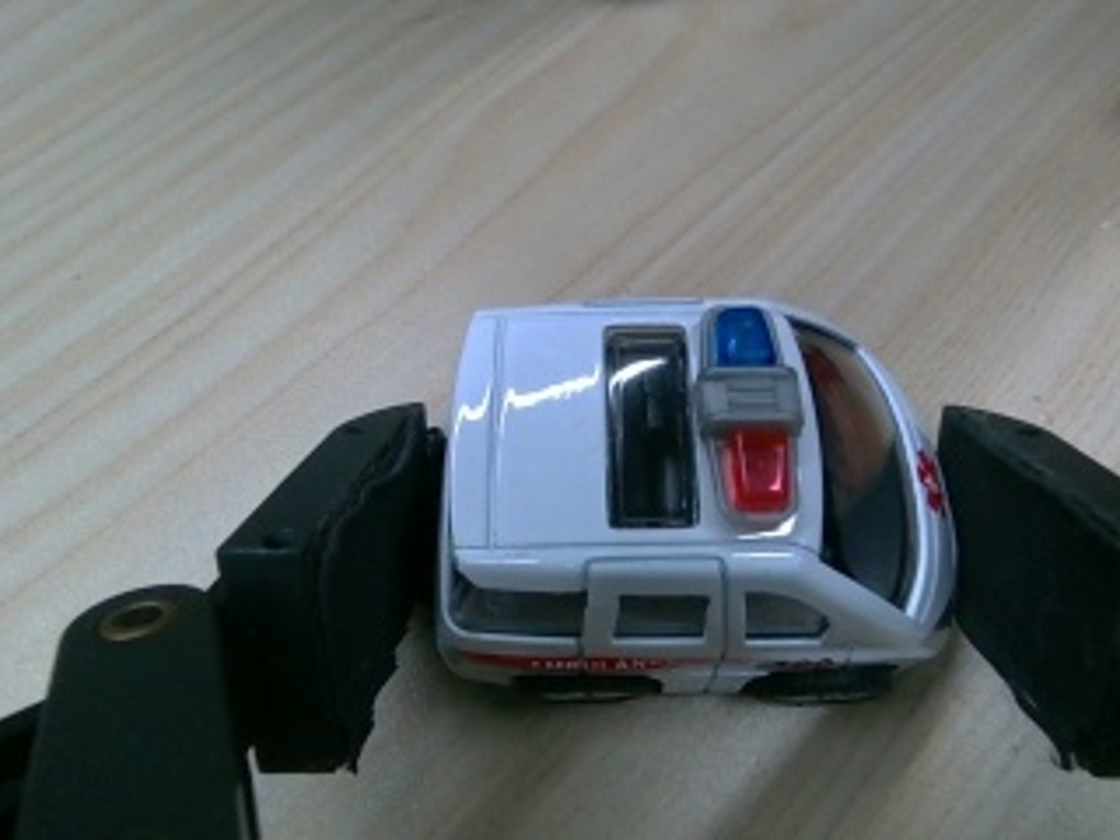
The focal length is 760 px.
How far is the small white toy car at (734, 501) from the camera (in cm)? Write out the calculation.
Actual size ≈ 5.4 cm
Opposite edges: (447, 497), (948, 504)
Size in pixels = √((948 − 447)² + (504 − 497)²) = 501 px
Distance from the camera = focal length × actual size / size in pixels = 760 × 5.4 / 501 = 8.2 cm
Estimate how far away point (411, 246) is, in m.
0.13
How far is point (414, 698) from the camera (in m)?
0.10
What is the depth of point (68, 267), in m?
0.13
